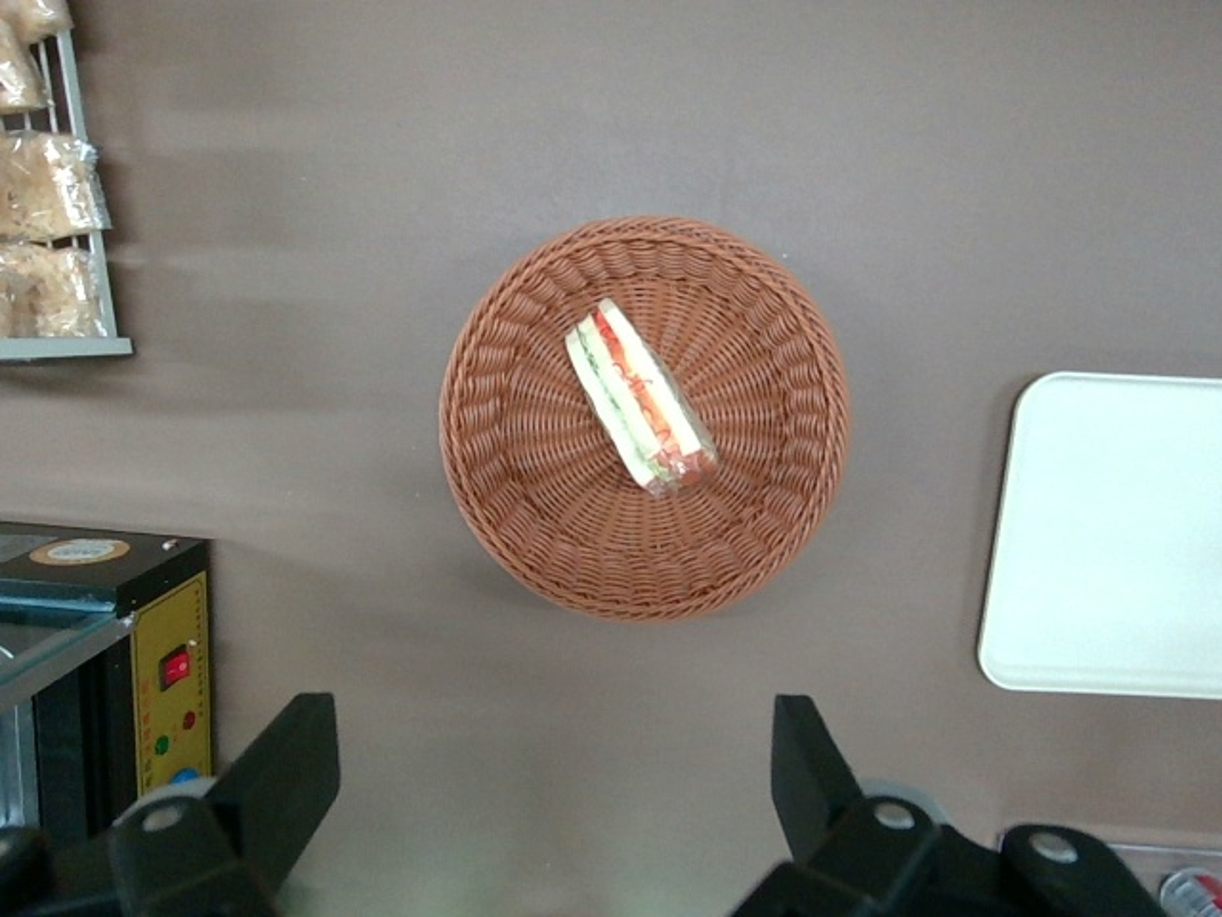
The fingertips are 434 mm off the tabletop.
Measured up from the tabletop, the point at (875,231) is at 0 mm.
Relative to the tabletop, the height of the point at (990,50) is 0 mm.
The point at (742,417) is 16 mm above the tabletop.
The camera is 584 mm above the tabletop.
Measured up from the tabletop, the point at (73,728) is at 137 mm.
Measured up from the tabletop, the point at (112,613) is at 123 mm.
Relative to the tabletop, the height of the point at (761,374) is 15 mm.
